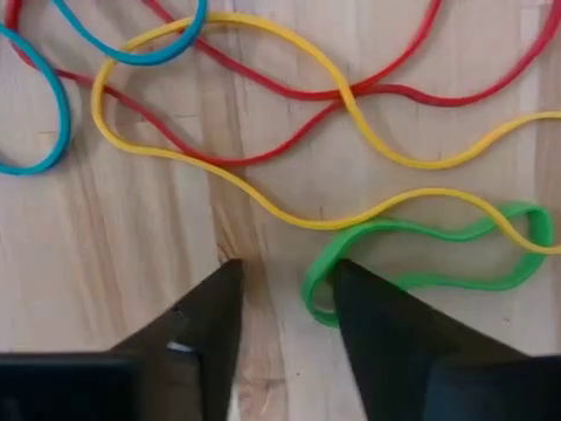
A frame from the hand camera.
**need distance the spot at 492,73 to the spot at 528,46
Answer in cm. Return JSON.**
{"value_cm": 1.1}

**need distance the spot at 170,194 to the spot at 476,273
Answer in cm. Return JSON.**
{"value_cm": 8.6}

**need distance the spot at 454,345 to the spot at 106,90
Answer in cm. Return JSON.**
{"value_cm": 9.1}

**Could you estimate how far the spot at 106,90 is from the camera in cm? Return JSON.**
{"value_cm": 9.0}

